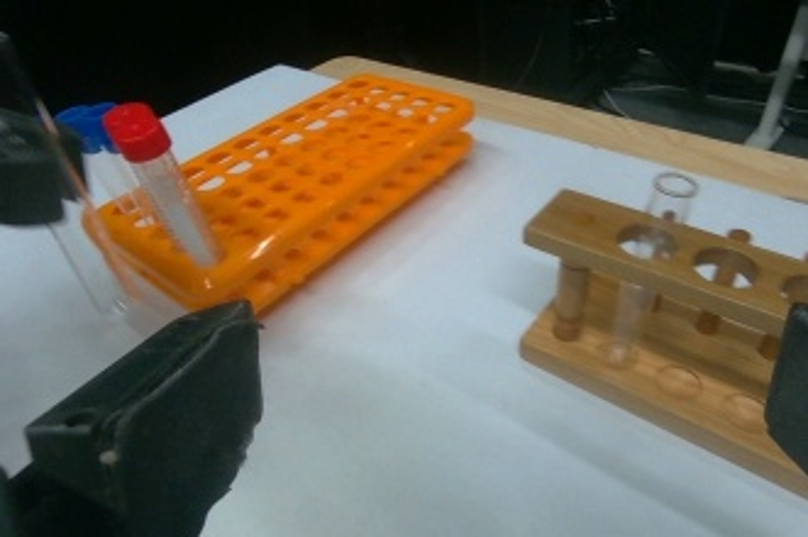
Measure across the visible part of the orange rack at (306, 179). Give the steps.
Actual size ≈ 24.1 cm
Opposite edges: (147, 277), (469, 103)
Size in pixels = sqrt((469 - 147)^2 + (277 - 103)^2) = 366 px
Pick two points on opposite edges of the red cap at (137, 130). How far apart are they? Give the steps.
Actual size ≈ 2.0 cm
Opposite edges: (116, 142), (159, 120)
Size in pixels = sqrt((159 - 116)^2 + (142 - 120)^2) = 48 px
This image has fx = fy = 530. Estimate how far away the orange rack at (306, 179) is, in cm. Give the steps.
Distance from the camera = focal length * actual size / size in pixels = 530 * 24.1 / 366 = 34.9 cm
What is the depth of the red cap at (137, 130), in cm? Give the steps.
Distance from the camera = focal length * actual size / size in pixels = 530 * 2.0 / 48 = 22.1 cm
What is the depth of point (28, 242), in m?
0.384
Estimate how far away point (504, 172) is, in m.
0.406
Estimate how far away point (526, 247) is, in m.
0.339
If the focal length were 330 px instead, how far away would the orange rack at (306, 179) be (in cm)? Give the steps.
Distance from the camera = focal length * actual size / size in pixels = 330 * 24.1 / 366 = 21.7 cm
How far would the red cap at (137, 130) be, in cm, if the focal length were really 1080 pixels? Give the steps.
Distance from the camera = focal length * actual size / size in pixels = 1080 * 2.0 / 48 = 45.0 cm
